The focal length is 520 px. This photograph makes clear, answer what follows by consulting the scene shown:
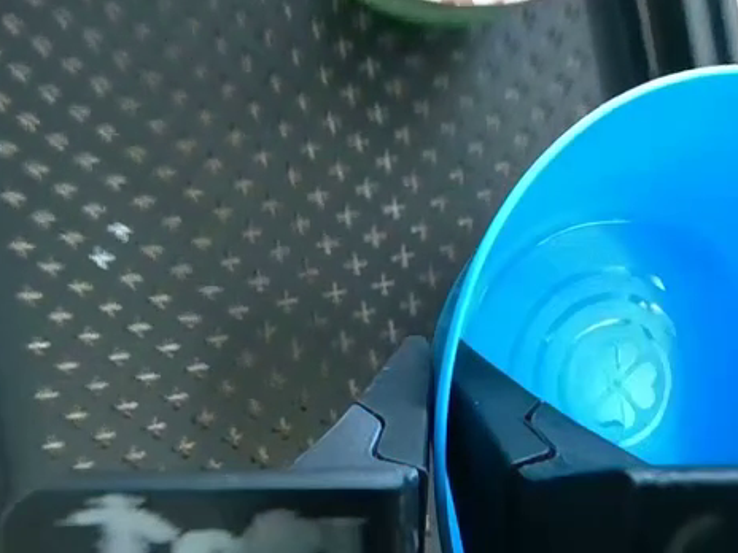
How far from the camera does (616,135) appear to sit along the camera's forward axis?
0.10m

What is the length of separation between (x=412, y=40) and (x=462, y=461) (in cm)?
14.0

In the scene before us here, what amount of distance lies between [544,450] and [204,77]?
6.17 inches

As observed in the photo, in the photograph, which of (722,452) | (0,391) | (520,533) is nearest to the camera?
(520,533)

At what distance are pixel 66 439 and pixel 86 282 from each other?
49 mm

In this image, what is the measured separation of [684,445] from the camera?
12.9 centimetres

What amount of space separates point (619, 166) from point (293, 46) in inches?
4.43

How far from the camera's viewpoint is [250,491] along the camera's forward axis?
3.5 cm

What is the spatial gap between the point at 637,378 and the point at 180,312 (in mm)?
134

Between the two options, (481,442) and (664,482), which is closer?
(664,482)

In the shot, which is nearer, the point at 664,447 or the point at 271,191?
the point at 664,447

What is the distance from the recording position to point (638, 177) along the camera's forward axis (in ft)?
0.37

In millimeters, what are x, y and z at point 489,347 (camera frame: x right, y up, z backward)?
(29, -17, -123)

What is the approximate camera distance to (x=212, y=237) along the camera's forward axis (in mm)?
167

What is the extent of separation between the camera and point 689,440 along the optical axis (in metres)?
0.13

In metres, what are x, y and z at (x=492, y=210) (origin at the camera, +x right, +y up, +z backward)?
(0.041, 0.022, -0.169)

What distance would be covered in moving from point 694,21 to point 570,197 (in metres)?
0.10

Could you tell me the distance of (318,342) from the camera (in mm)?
167

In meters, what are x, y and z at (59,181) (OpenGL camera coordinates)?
(-0.097, 0.030, -0.167)

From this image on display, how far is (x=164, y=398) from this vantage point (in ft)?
0.54

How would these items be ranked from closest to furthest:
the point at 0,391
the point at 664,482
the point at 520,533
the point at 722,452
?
1. the point at 664,482
2. the point at 520,533
3. the point at 722,452
4. the point at 0,391

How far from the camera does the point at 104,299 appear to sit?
0.17 meters
